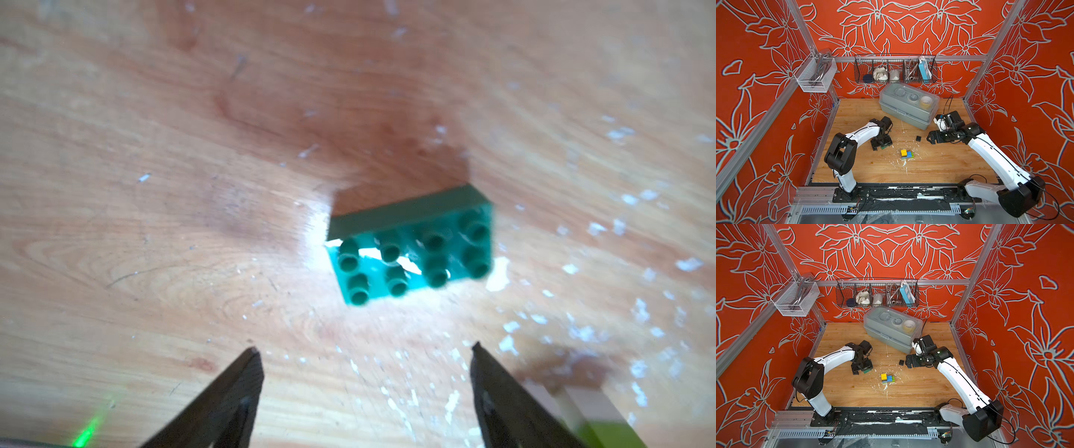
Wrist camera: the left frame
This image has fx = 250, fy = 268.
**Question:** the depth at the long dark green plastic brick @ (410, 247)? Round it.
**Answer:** approx. 10cm

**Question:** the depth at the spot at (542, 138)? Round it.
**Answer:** approx. 10cm

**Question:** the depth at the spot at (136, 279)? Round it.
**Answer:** approx. 12cm

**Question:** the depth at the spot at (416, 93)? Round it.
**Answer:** approx. 9cm

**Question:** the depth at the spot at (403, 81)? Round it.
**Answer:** approx. 9cm

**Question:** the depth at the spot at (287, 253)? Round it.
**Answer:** approx. 12cm

